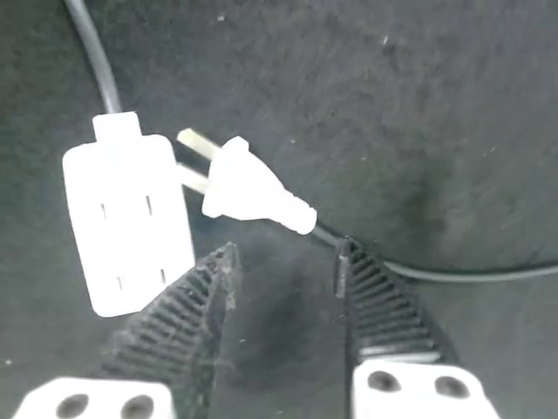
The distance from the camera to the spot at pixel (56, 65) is 111 millimeters.
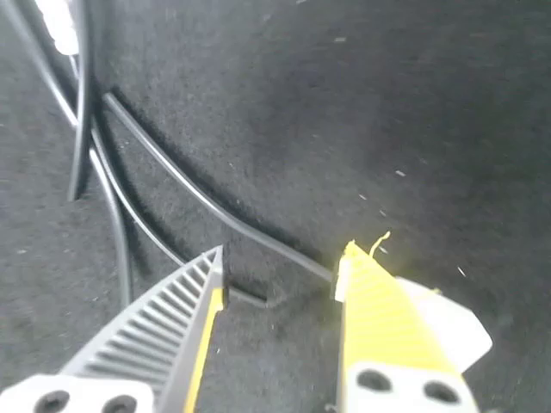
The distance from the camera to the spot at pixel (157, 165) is 147 millimeters.
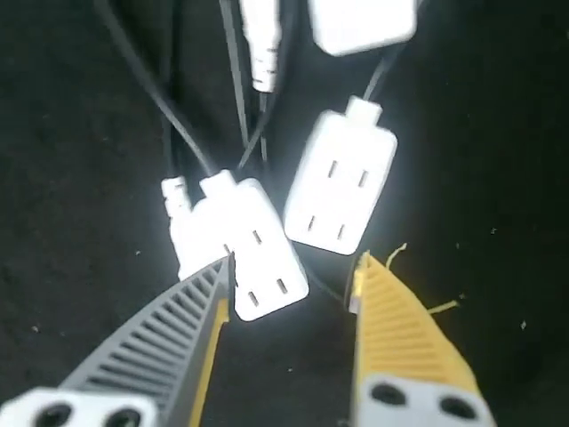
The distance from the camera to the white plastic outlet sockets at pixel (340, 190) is 144 millimeters.
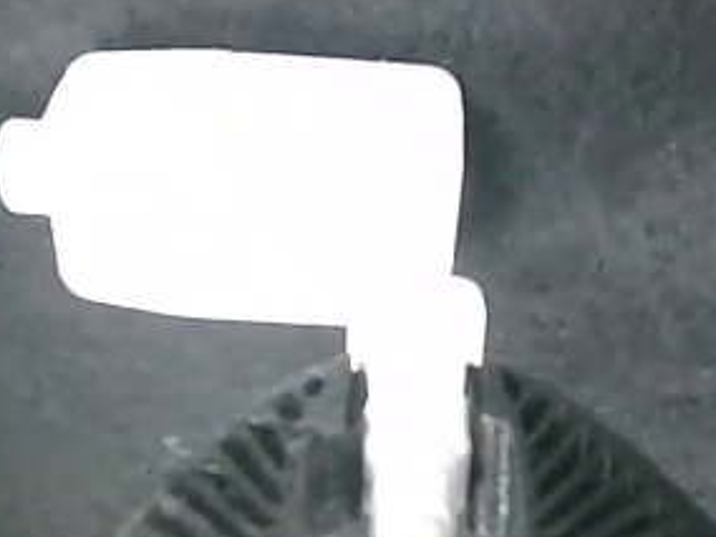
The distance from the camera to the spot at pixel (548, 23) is 136 millimeters.
